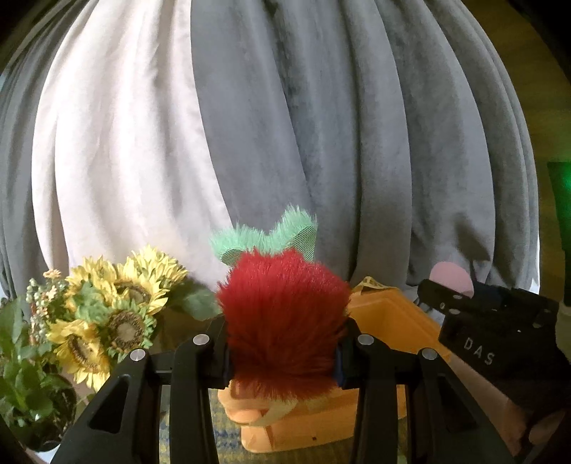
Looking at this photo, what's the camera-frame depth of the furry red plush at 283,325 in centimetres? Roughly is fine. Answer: 8 centimetres.
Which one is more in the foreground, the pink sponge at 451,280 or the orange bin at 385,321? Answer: The pink sponge.
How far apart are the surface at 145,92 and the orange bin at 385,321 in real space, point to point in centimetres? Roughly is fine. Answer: 58 centimetres.
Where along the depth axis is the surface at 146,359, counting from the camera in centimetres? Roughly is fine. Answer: 6 centimetres.
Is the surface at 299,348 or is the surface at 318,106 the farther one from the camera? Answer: The surface at 318,106.
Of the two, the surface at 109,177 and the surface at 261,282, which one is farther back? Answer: The surface at 109,177.
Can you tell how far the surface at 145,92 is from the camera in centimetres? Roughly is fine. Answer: 25 centimetres.
